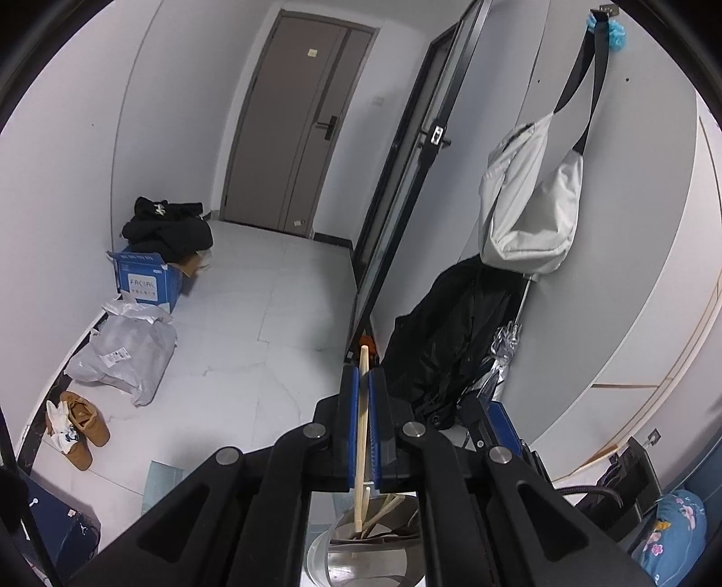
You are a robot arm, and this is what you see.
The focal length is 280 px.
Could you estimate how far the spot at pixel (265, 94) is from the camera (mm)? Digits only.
1647

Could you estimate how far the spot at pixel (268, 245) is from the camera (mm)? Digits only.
2020

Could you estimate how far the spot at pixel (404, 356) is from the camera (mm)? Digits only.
647

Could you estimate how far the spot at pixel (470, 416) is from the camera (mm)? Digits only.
180

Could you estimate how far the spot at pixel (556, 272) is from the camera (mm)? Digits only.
415

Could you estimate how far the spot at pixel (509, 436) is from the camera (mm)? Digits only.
185

